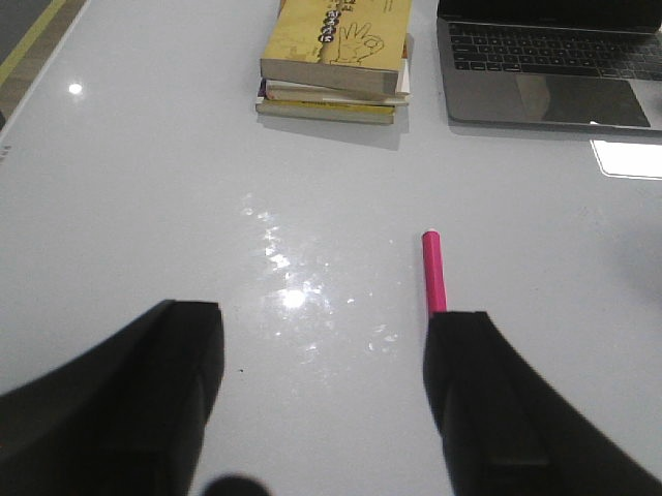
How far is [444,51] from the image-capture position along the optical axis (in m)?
0.642

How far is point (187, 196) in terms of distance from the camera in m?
0.490

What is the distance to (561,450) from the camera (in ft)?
0.241

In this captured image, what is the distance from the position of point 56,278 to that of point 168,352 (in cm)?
39.0

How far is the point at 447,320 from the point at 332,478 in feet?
0.917

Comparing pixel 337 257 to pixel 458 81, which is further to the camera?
pixel 458 81

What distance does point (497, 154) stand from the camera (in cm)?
54.1

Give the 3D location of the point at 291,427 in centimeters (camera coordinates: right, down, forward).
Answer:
(-2.9, 14.4, 36.2)

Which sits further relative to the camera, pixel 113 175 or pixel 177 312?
pixel 113 175

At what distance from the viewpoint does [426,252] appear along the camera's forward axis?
0.447m

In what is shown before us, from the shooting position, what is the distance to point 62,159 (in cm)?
51.4

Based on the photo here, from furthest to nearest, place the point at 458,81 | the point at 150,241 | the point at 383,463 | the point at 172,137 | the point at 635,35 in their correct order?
the point at 635,35
the point at 458,81
the point at 172,137
the point at 150,241
the point at 383,463

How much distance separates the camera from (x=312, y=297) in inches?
16.81

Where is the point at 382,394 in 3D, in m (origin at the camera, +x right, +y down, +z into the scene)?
(0.037, 0.126, 0.379)

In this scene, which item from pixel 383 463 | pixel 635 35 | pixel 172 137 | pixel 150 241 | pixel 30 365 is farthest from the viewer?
pixel 635 35

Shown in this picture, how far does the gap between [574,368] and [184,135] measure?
0.428 m

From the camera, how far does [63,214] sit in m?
0.471

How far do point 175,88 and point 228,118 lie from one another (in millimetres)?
83

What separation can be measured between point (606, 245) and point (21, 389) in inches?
19.47

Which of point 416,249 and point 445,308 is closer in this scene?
point 445,308

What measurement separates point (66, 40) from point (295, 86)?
318 mm

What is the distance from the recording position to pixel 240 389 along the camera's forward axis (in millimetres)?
377

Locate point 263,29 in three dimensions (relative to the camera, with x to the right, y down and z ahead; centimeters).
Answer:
(-9.1, -25.8, 67.3)
